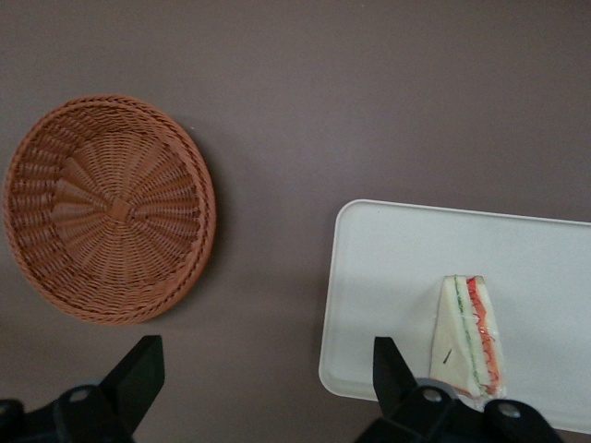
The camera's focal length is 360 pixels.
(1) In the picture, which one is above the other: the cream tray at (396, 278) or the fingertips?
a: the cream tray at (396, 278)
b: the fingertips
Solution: a
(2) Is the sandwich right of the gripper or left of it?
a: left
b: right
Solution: b
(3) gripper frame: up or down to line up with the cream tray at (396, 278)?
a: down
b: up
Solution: a
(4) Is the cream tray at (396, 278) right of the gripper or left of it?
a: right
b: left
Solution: a
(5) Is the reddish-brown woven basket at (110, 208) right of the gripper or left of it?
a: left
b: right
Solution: a
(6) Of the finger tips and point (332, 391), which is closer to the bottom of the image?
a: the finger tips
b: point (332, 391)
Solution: b
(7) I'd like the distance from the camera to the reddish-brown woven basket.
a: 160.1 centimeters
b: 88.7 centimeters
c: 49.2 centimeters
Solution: c
